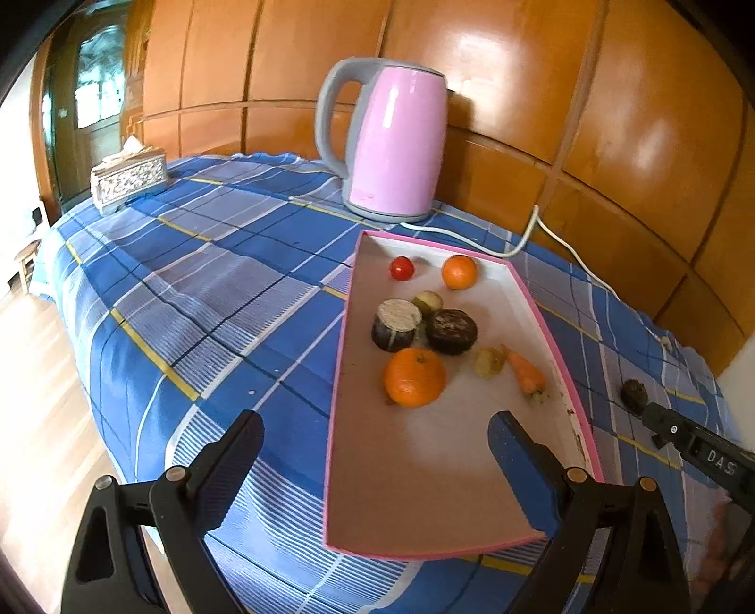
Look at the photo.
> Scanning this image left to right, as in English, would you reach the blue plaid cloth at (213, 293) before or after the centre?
before
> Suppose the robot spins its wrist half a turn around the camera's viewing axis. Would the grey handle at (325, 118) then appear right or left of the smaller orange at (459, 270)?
right
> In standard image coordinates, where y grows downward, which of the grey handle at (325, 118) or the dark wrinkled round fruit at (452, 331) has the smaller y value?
the grey handle
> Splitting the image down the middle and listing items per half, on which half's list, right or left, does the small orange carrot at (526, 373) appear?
right
